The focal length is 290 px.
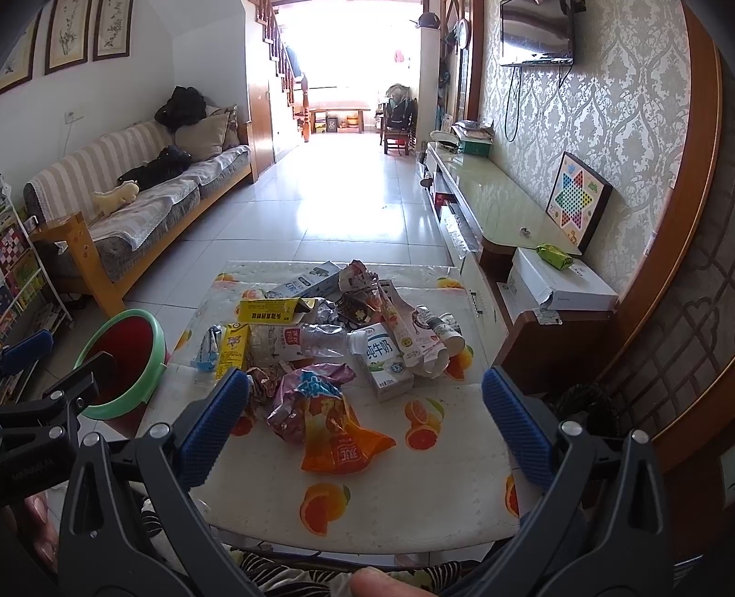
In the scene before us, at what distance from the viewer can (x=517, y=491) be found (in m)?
0.264

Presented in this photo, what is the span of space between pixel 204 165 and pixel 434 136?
167.3 cm

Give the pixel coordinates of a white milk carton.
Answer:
(384, 361)

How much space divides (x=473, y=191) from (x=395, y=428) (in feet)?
3.623

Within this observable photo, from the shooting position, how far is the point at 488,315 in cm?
83.3

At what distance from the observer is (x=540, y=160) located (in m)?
1.059

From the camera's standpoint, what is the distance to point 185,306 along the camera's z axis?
1.116 m

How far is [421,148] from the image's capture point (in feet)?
10.041

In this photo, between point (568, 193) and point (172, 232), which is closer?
point (568, 193)

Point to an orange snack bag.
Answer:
(340,442)

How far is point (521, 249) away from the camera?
77.5 centimetres

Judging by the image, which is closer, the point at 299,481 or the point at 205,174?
the point at 299,481

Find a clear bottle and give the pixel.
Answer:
(312, 341)

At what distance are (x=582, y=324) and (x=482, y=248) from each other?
439 mm

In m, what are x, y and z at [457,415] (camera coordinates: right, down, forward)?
(0.125, 0.164, 0.359)

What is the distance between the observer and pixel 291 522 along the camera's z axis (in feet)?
0.803

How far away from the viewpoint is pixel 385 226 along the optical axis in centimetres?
169.8

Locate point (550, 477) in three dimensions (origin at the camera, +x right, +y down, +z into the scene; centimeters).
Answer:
(5.1, 5.1, 5.5)

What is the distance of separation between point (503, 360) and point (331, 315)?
0.516 metres

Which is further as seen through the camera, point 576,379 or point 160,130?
point 160,130
